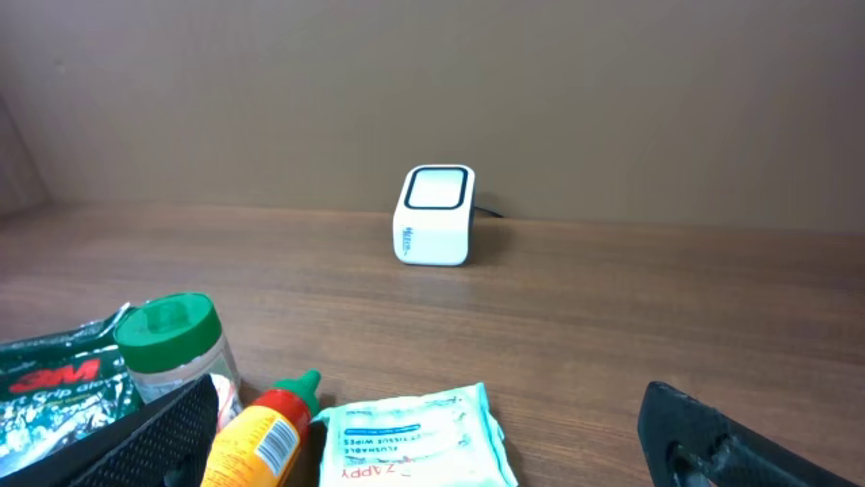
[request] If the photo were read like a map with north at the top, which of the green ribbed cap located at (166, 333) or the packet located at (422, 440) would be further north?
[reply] the green ribbed cap
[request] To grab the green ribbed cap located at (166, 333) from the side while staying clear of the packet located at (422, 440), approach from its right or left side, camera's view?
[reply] left
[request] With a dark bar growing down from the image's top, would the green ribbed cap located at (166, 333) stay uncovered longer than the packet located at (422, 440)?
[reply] no
